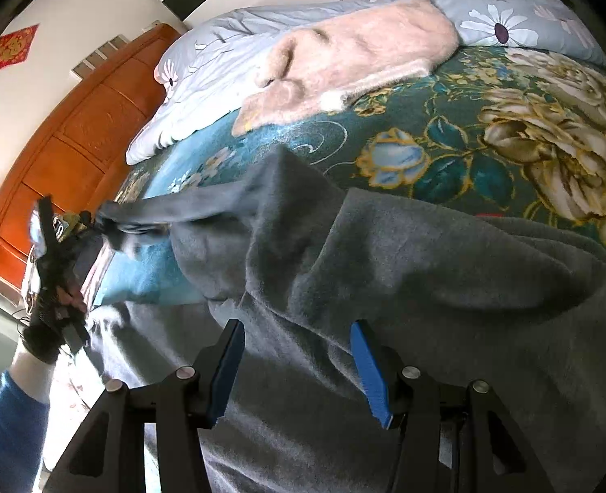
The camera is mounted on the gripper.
Query: Depth of the light floral pillow located at <216, 75> from the viewer?
Result: 64.8 centimetres.
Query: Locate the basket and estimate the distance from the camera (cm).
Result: Basket not visible.
Query: the depth at the pink fleece garment located at <358, 59>?
Result: 32.2 centimetres.
Query: I'd like to know the distance between the point at <121, 90> and the point at <154, 346>.
Result: 137.8 centimetres.
Query: Find the teal floral blanket. Give the pixel, then the depth in cm.
Result: <480, 145>, 16.2 centimetres
